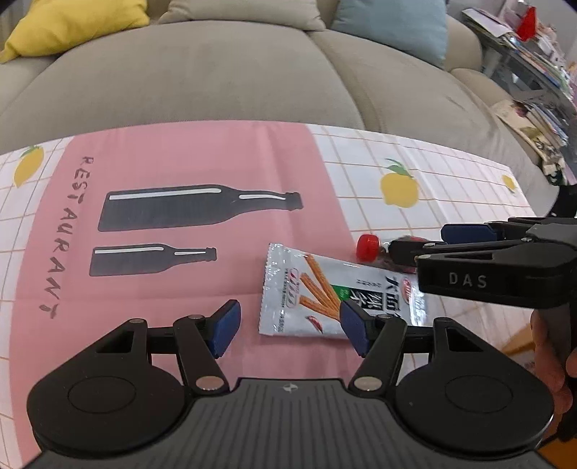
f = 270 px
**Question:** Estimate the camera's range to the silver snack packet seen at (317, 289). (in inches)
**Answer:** 6.8 in.

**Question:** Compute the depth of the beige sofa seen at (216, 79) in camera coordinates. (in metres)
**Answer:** 0.317 m.

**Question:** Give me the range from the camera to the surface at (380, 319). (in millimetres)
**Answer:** 100 mm.

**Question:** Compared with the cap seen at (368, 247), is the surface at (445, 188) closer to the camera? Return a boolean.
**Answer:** False

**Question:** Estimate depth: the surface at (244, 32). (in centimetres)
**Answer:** 43.2 cm.

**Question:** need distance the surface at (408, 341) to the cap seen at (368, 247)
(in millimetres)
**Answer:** 111 mm.

